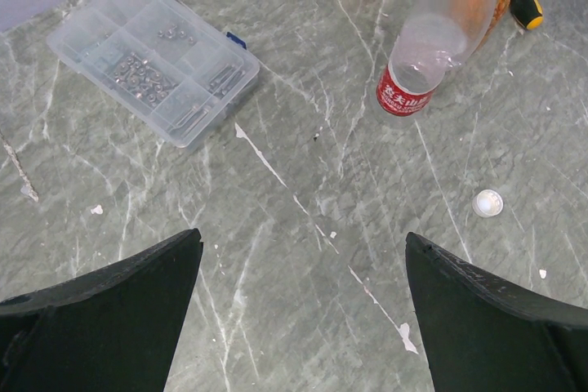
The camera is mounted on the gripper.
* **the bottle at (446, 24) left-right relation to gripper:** Right.
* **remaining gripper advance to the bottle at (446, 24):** 9 inches.
